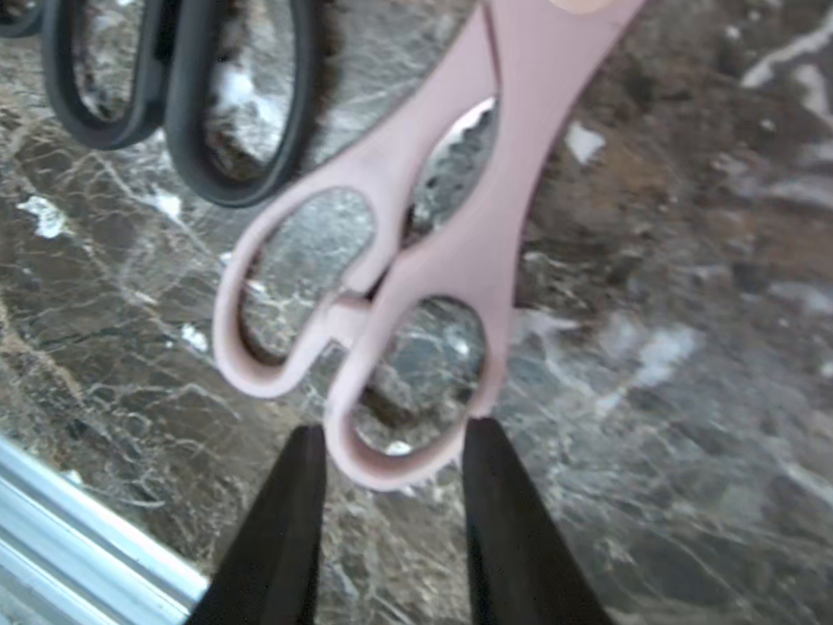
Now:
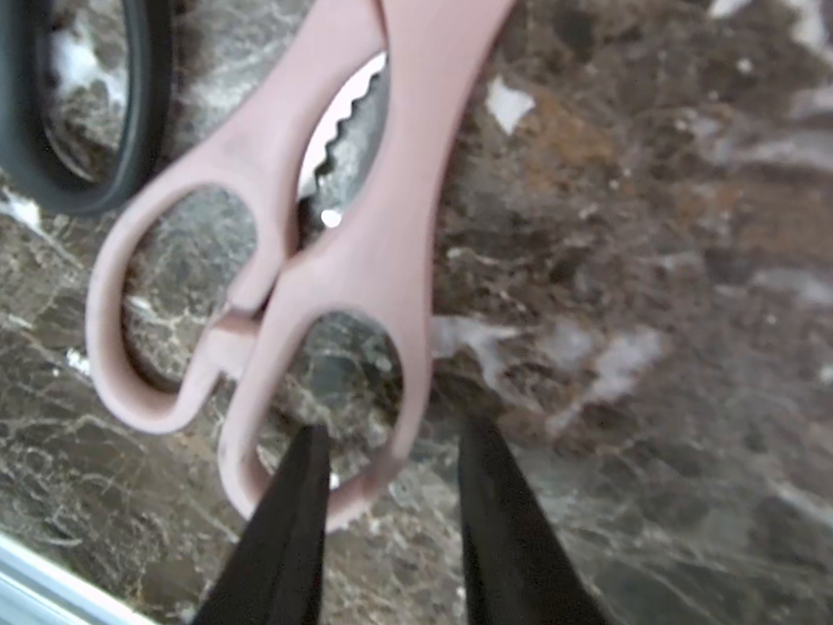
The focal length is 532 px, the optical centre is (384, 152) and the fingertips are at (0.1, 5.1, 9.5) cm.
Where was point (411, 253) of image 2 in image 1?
[503, 253]
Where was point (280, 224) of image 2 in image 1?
[396, 224]
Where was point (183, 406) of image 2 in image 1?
[289, 375]
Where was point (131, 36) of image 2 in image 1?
[299, 71]
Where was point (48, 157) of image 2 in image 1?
[205, 159]
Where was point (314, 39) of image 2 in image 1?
[441, 83]
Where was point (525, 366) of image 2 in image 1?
[582, 354]
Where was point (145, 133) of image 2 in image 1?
[293, 145]
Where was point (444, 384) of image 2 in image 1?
[512, 367]
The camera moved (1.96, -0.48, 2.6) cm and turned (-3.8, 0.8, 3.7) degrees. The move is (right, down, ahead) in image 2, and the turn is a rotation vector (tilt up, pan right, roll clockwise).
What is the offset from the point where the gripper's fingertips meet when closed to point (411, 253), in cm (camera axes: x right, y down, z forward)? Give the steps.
In image 1: (503, 253)
Lens distortion: small
With the camera's turn undone = (503, 253) rotated by (3.8, -0.8, -3.7) degrees = (499, 209)
Shift in x = 499 − 411 = 88 px
Pixels from centre = 499 − 384 = 115 px
Depth = (focal length × move right − pixels from centre × move ahead) / shift = (532 × 1.96 − 115 × 2.6) / 88 = (1042.72 − 299) / 88 = 743.72 / 88 = 8.5 cm
Right of the camera = (x − centre x) × depth / focal length = (411 − 384) × 8.5 / 532 = 0.4 cm
Down from the camera = (y − centre y) × depth / focal length = (253 − 152) × 8.5 / 532 = 1.6 cm
From the fingertips = (right, down, depth) − fingertips = (0.4, 1.6, 8.5) − (0.1, 5.1, 9.5) = (0.3, -3.5, -1.0) cm
Would the fingertips close on that exact spot? no
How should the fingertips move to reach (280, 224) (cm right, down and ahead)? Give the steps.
In image 1: (396, 224)
Lens distortion: small
With the camera's turn undone = (396, 224) rotated by (3.8, -0.8, -3.7) degrees = (392, 188)
Shift in x = 392 − 280 = 112 px
Pixels from centre = 392 − 384 = 8 px
Depth = (focal length × move right − pixels from centre × move ahead) / shift = (532 × 1.96 − 8 × 2.6) / 112 = (1042.72 − 20.8) / 112 = 1021.92 / 112 = 9.1 cm
Right of the camera = (x − centre x) × depth / focal length = (280 − 384) × 9.1 / 532 = -1.8 cm
Down from the camera = (y − centre y) × depth / focal length = (224 − 152) × 9.1 / 532 = 1.2 cm
From the fingertips = (right, down, depth) − fingertips = (-1.8, 1.2, 9.1) − (0.1, 5.1, 9.5) = (-1.9, -3.9, -0.4) cm
Would the fingertips close on that exact spot? no
